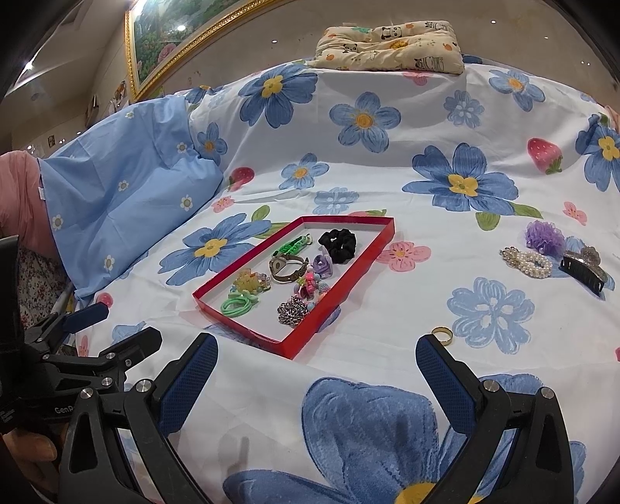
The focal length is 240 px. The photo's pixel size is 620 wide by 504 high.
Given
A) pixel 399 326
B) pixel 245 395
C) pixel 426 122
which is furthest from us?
pixel 426 122

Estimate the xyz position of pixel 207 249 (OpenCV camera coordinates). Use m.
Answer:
(-0.248, -0.038, 0.512)

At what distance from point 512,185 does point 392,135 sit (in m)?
0.33

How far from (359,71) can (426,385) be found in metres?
0.68

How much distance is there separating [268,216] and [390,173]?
12.79 inches

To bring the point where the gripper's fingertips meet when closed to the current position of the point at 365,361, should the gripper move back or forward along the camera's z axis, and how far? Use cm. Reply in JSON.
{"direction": "forward", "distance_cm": 7.3}

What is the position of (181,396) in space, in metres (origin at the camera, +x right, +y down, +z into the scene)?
(-0.048, 0.047, 0.067)

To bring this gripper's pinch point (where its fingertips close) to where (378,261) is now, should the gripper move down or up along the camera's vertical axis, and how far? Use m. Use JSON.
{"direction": "up", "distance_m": 0.042}

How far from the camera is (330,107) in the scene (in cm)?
53.3

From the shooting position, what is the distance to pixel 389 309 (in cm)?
25.5

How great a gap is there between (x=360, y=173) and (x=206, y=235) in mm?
430

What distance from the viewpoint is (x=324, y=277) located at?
33.4 centimetres

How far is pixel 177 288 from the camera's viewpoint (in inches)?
15.49

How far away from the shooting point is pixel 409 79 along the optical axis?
0.43 meters

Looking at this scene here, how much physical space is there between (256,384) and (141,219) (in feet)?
2.15

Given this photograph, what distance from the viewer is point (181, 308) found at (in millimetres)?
340

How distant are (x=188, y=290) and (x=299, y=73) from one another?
634mm

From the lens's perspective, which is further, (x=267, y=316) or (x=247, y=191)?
(x=247, y=191)

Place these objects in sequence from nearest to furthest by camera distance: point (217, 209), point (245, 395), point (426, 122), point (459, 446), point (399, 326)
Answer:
point (459, 446) → point (245, 395) → point (399, 326) → point (426, 122) → point (217, 209)

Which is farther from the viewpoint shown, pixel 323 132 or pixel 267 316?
pixel 323 132

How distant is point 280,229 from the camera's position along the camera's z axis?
51.2cm

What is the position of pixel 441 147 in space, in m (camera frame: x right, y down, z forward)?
(0.317, -0.296, 0.484)

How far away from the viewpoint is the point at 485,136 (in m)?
0.42

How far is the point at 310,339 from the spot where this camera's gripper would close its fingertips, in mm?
119

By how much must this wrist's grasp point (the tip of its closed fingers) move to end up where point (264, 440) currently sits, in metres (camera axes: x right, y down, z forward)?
(-0.039, 0.095, 0.013)

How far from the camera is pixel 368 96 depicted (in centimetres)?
49.4

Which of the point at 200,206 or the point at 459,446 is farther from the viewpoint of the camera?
the point at 200,206
